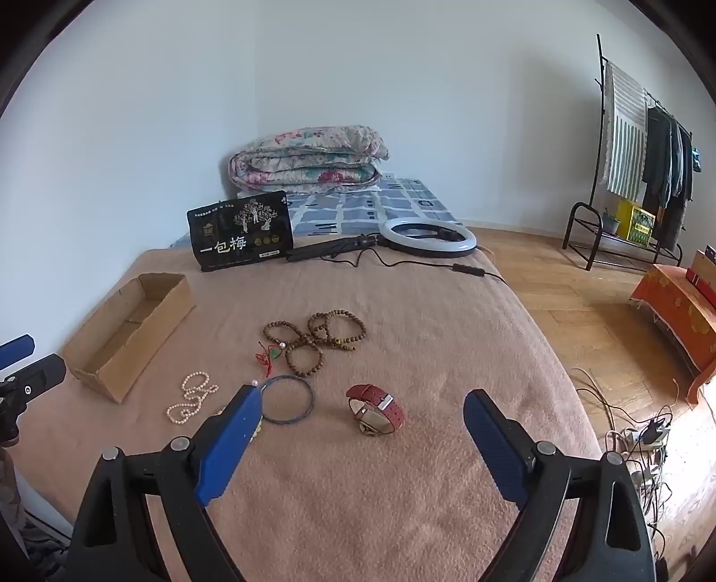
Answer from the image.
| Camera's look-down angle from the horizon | 32° |
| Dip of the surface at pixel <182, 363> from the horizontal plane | 0° |
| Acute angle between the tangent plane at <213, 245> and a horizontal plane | 78° |
